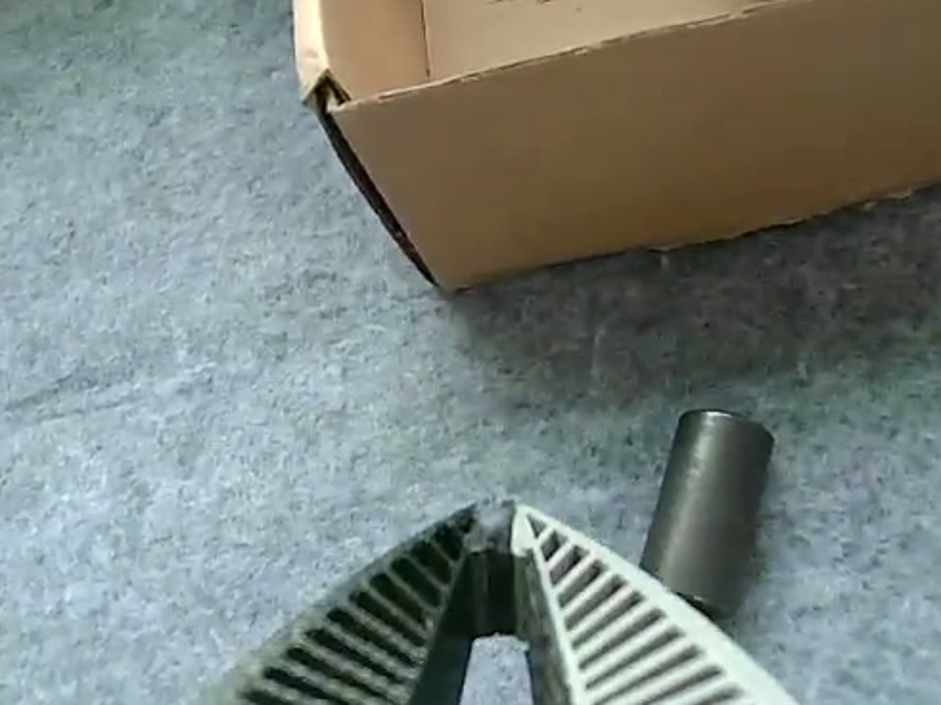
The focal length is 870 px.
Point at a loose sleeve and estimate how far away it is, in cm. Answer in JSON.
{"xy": [710, 502], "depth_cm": 14.7}
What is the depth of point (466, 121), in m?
0.14
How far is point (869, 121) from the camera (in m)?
0.15
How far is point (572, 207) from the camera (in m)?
0.16
